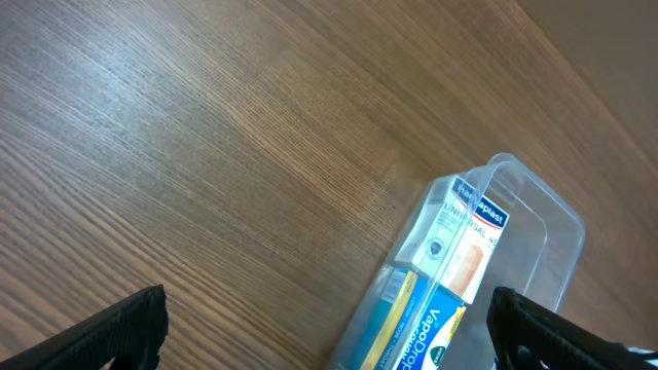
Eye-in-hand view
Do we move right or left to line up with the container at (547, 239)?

right

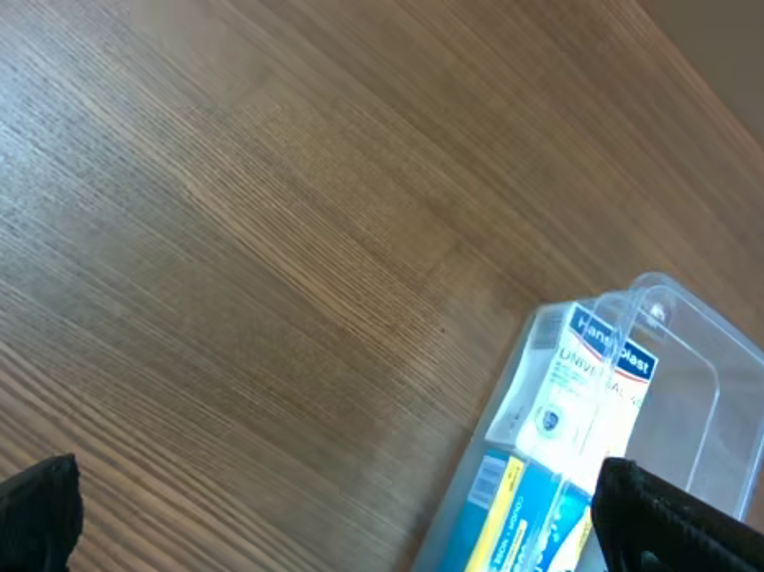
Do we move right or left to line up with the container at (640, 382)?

right

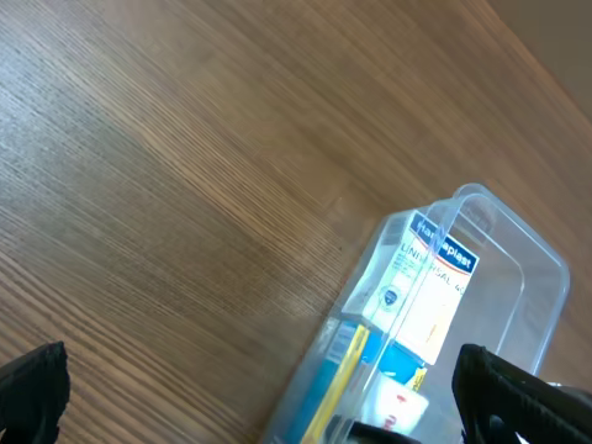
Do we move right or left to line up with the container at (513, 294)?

right

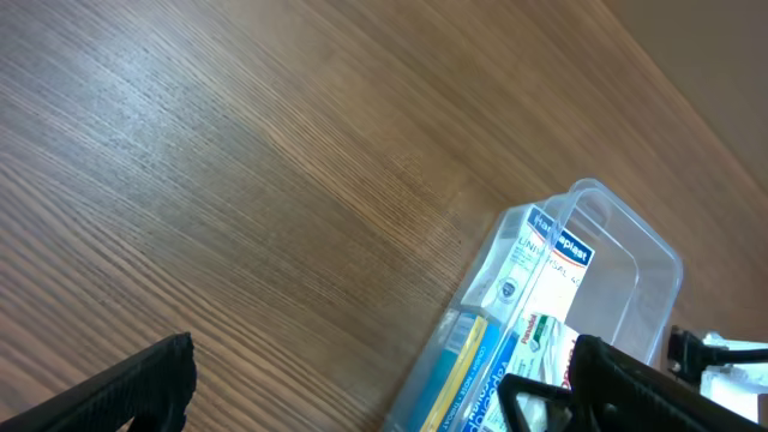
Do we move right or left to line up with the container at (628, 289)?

right

